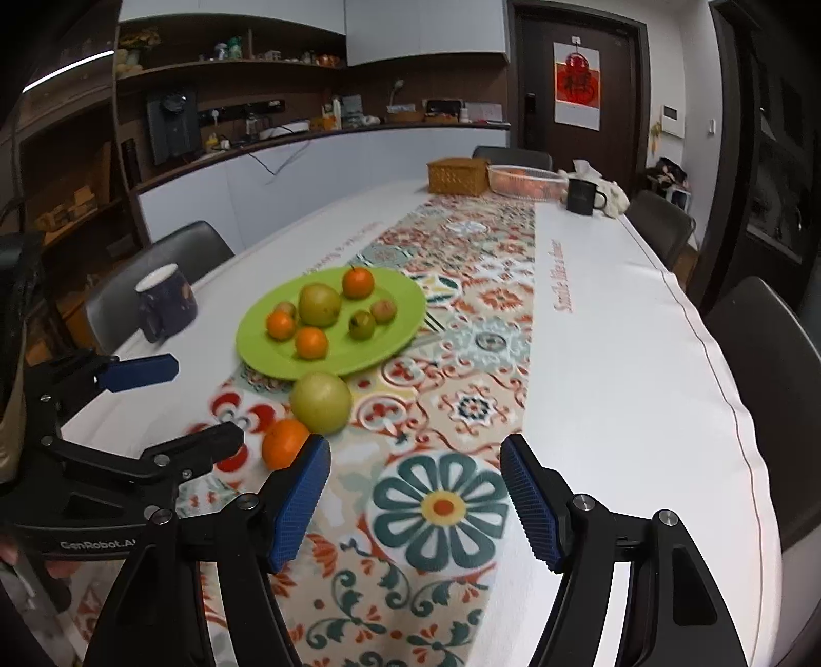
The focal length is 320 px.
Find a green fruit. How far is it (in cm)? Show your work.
Position in the image: (320, 397)
Endpoints: (290, 395), (350, 410)
Size in the image = sqrt((350 - 290)^2 + (410 - 395)^2) = 62 px
Physical size ≈ 4.7 cm
Depth = focal length * physical size / size in the image = 320 * 4.7 / 62 = 24.3 cm
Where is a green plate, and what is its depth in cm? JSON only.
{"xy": [266, 355], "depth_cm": 30.0}
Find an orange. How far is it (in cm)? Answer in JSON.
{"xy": [283, 440], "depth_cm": 19.9}
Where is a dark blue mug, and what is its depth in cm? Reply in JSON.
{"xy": [163, 293], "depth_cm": 33.2}
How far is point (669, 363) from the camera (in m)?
0.283
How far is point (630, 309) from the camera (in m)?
0.367
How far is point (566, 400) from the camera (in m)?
0.257
